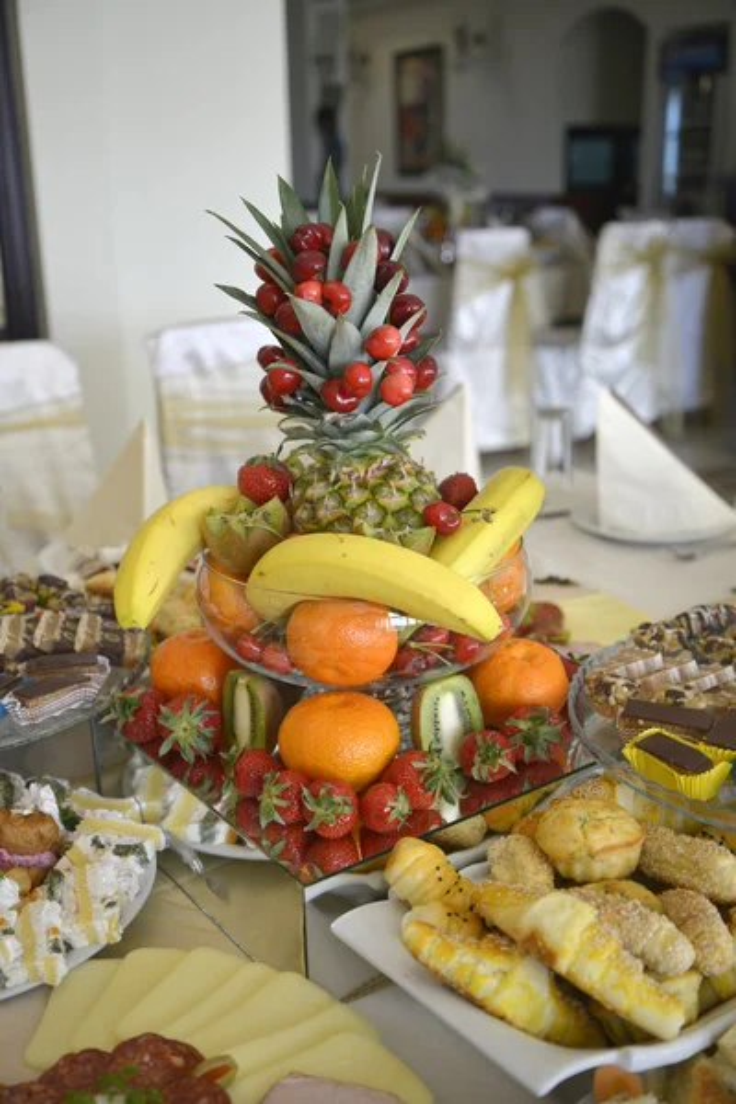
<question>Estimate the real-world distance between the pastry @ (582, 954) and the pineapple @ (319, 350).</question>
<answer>around 49.1 cm</answer>
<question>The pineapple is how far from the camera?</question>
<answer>around 123.2 cm</answer>
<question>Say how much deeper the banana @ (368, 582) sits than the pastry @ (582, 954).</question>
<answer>around 18.6 cm</answer>
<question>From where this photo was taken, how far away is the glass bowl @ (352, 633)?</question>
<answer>around 115.7 cm</answer>
